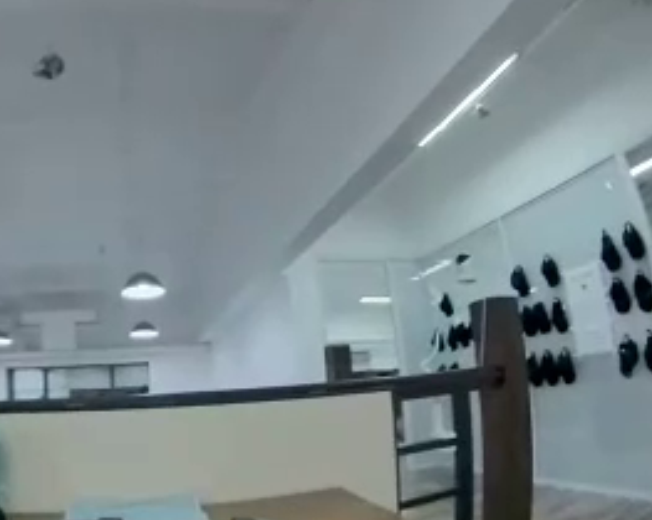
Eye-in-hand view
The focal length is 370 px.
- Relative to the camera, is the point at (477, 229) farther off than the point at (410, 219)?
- No
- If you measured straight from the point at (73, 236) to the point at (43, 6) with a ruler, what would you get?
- 2.93 m
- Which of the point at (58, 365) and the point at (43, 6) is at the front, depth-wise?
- The point at (43, 6)
